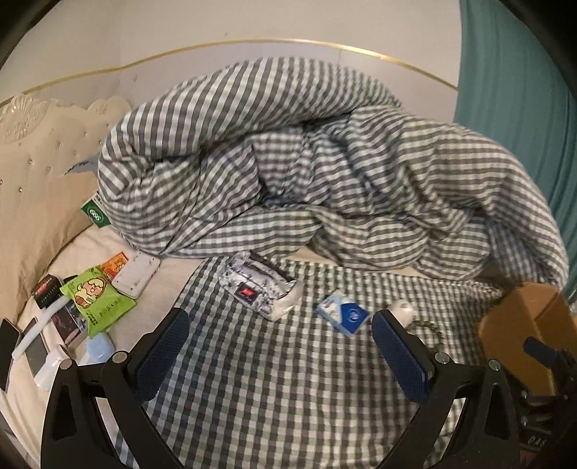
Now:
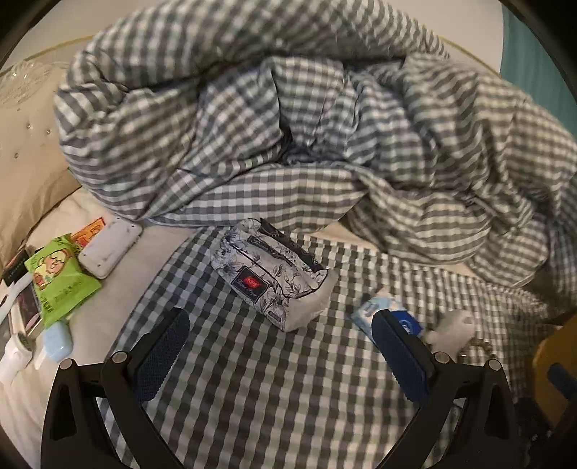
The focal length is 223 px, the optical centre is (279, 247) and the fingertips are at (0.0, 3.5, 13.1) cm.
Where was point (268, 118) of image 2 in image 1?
[251, 178]
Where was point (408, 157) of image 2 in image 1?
[351, 196]
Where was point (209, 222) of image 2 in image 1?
[213, 254]
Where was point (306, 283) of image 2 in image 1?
[282, 289]
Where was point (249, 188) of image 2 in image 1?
[240, 229]
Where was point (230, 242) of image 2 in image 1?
[231, 267]
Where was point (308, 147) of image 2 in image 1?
[279, 195]
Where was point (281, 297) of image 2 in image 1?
[267, 299]
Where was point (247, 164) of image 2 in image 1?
[237, 211]
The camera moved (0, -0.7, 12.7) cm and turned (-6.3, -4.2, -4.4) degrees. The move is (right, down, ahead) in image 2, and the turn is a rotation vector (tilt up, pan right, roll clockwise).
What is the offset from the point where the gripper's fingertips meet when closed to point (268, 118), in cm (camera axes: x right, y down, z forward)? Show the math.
Same point in image 1: (251, 178)
Lens distortion: too large to triangulate
Depth by eye ~ 24.1 cm
Right of the camera ~ -1.4 cm
Down from the camera ~ -15.8 cm
From the fingertips = (right, down, depth) - fingertips = (-1.4, -15.8, 24.1) - (0.0, 3.5, 13.1) = (-1.4, -19.3, 11.0) cm
Is that point where the fingertips would close? no
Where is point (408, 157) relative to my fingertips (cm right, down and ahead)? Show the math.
Same point in image 1: (351, 196)
Lens distortion: too large to triangulate
Depth by eye ~ 23.5 cm
Right of the camera ~ 16.4 cm
Down from the camera ~ -11.5 cm
From the fingertips = (right, down, depth) - fingertips = (16.4, -11.5, 23.5) - (0.0, 3.5, 13.1) = (16.4, -15.0, 10.4) cm
Is that point where the fingertips would close? no
